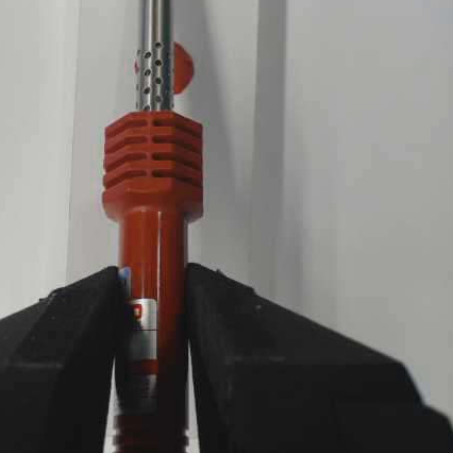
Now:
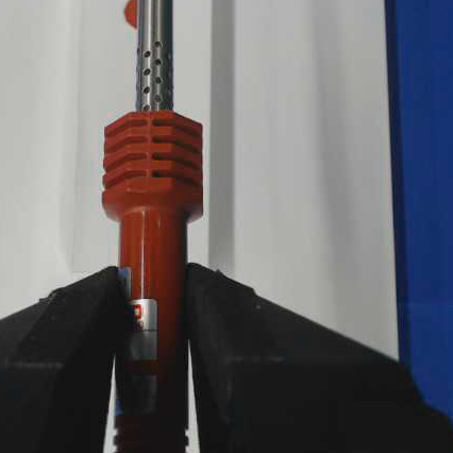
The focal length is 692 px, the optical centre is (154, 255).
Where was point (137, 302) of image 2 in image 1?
moved
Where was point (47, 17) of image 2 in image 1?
[29, 60]
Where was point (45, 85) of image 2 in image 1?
[26, 156]
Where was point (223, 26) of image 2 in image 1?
[269, 72]
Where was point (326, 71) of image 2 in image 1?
[406, 137]
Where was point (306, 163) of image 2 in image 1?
[376, 264]
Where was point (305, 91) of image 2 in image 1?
[377, 165]
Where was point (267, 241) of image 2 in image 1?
hidden
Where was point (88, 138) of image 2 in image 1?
[83, 239]
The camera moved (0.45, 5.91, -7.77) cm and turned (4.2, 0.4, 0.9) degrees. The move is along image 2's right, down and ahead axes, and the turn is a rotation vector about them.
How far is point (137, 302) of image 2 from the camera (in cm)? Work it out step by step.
Same point in image 1: it moved, so can't triangulate
Depth by eye ≈ 15.2 cm
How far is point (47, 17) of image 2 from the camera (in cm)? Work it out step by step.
Same point in image 1: (29, 60)
Lens distortion: small
With the camera's turn undone = (29, 60) rotated by (-4.2, -0.4, -0.9) degrees = (24, 116)
Disparity in y = 116 - 17 = 99 px
Pixels from centre = 116 - 255 = -139 px
Depth = (focal length · move down - pixels from centre · move ahead) / disparity = (692 · 5.91 - (-139) · (-7.77)) / 99 = (4089.72 - 1080.03) / 99 = 3009.69 / 99 = 30.4 cm
